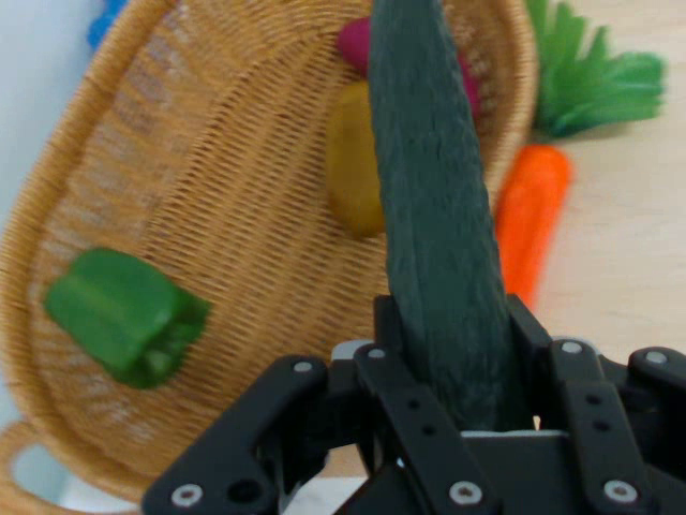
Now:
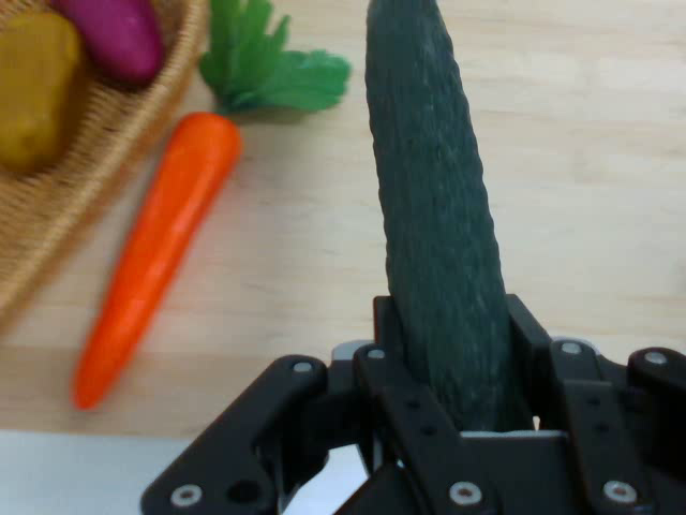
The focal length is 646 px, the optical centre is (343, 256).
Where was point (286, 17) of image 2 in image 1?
[602, 28]
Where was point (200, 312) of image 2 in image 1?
hidden
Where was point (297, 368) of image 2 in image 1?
on the gripper
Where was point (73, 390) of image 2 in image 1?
hidden
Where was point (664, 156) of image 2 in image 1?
out of view
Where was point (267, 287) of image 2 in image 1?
[625, 313]
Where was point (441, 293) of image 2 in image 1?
moved
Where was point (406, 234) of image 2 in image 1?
moved
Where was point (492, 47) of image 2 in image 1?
out of view
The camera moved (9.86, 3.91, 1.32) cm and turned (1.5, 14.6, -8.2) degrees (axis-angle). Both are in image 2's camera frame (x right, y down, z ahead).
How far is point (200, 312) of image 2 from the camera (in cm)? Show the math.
Match in image 1: hidden, so can't triangulate
Estimated depth ~ 37.0 cm
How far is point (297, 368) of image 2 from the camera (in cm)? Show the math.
Match in image 1: it moves with the camera, so can't triangulate
Estimated depth ~ 14.3 cm
